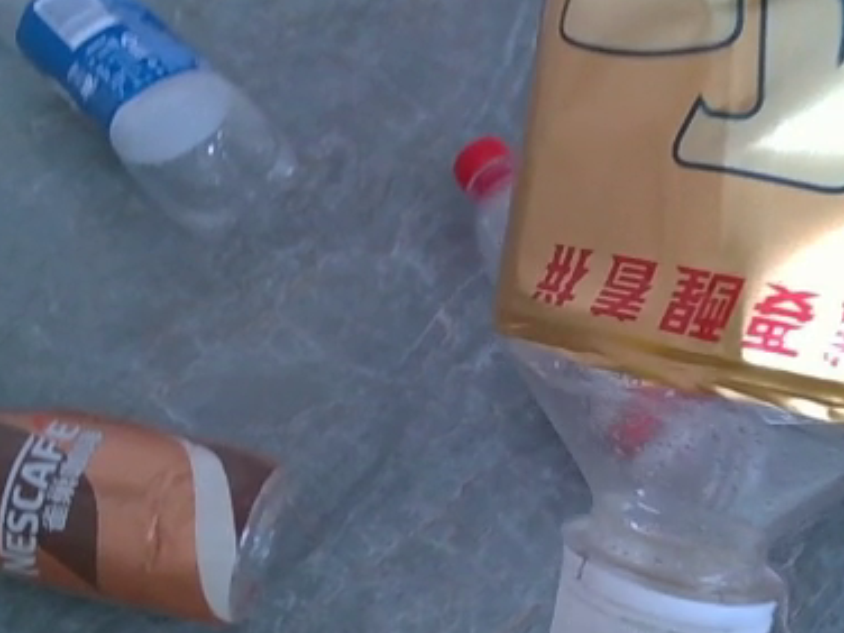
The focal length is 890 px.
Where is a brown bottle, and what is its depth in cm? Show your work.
Location: (90, 506)
Endpoints: (20, 575), (58, 411)
Size in pixels = sqrt((58 - 20)^2 + (575 - 411)^2) = 168 px
True size: about 5.2 cm
Depth = focal length * true size / size in pixels = 890 * 5.2 / 168 = 27.5 cm
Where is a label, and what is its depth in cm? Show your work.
Location: (90, 34)
Endpoints: (60, 91), (142, 4)
Size in pixels = sqrt((142 - 60)^2 + (91 - 4)^2) = 120 px
True size: about 5.8 cm
Depth = focal length * true size / size in pixels = 890 * 5.8 / 120 = 43.0 cm
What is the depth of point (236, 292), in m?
0.404
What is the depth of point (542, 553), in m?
0.377
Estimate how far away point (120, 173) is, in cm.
42.0
